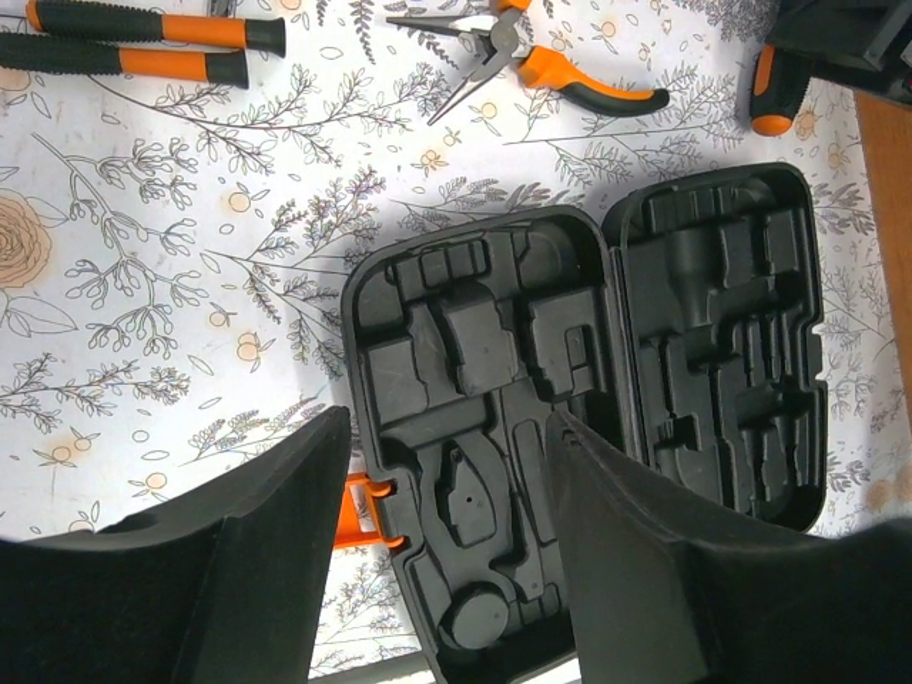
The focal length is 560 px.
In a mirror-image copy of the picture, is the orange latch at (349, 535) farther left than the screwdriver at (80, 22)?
yes
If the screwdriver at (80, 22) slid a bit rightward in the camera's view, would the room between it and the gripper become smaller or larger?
smaller
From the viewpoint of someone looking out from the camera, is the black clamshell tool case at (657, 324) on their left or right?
right
